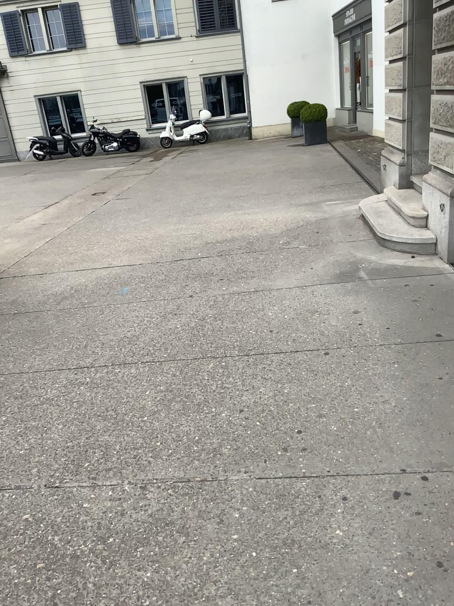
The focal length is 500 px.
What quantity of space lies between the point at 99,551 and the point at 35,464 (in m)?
0.72

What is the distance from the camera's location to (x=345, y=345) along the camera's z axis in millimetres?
3139

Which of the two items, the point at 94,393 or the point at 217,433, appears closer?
the point at 217,433

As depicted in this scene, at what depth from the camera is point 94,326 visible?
12.9 feet

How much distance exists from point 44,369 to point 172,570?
194 cm

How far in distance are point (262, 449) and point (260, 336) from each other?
116 cm

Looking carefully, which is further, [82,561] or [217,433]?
[217,433]

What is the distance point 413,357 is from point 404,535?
1.28m

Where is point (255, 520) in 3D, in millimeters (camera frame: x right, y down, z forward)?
(116, 881, 1975)

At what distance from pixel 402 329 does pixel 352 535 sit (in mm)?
1673

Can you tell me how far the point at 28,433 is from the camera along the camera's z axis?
2.73 metres

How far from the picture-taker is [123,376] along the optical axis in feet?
10.4

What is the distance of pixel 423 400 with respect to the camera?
2541 millimetres

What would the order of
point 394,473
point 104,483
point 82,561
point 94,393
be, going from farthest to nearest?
point 94,393, point 104,483, point 394,473, point 82,561

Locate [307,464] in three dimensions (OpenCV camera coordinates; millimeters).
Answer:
(361, 743, 2229)

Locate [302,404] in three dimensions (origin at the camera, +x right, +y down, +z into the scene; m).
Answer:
(0.40, 0.57, 2.64)

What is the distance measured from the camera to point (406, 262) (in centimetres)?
433

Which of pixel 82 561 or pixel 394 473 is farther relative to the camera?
pixel 394 473

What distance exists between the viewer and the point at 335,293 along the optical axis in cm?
390

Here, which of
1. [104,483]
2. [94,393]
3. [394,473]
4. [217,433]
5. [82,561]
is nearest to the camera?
[82,561]

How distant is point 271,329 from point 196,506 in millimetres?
1619

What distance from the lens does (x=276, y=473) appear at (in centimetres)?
220

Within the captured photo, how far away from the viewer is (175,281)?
4641 millimetres
